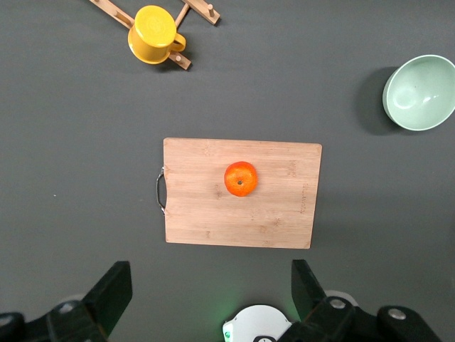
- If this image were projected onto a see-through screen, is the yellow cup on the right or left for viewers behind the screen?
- right
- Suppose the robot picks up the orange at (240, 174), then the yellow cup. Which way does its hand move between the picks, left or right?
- left
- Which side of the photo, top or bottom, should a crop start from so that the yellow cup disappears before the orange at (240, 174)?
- top
